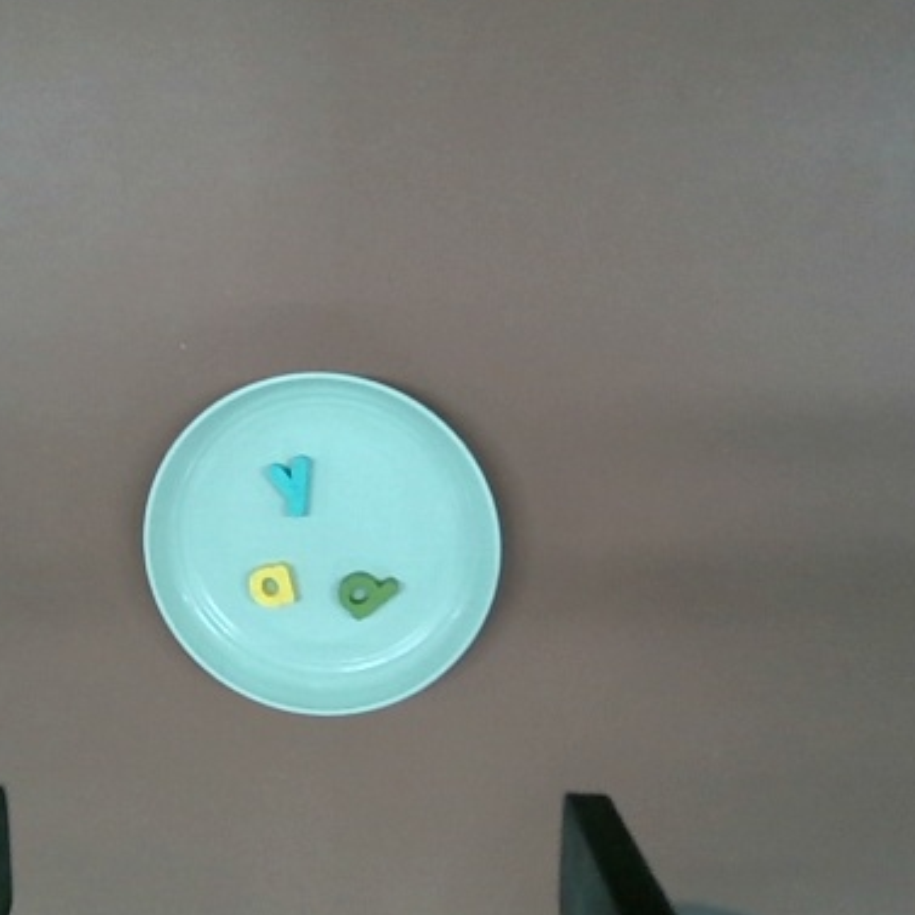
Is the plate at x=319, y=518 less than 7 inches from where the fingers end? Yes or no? no
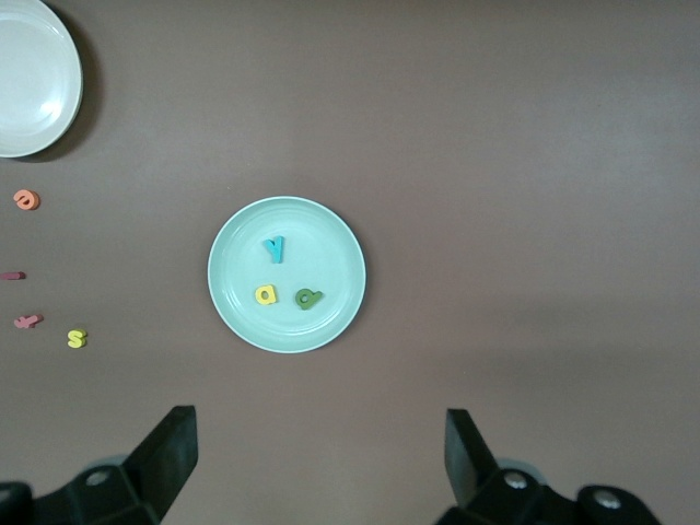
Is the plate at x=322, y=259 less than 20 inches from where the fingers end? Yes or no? yes
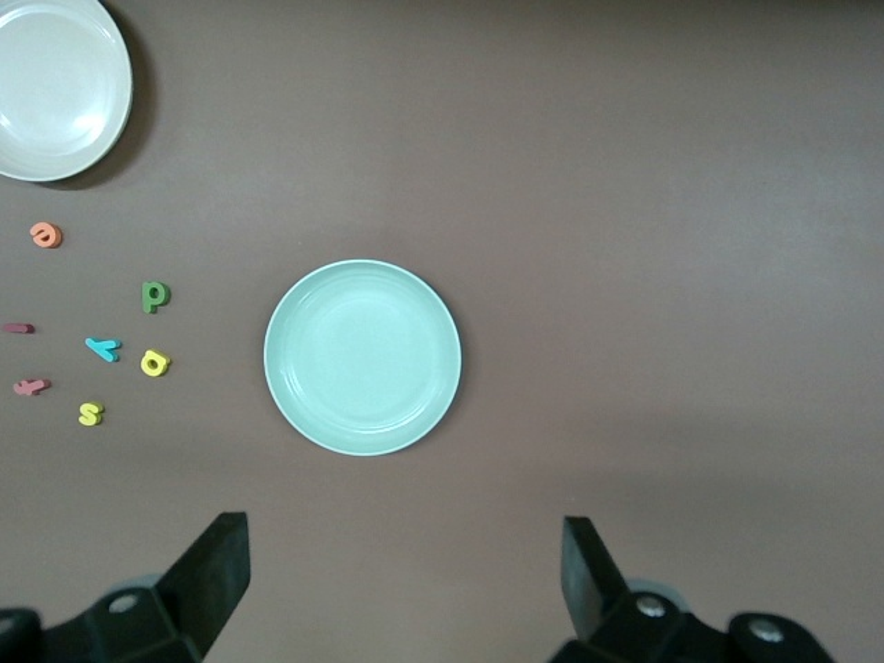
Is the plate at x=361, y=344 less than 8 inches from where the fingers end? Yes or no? no
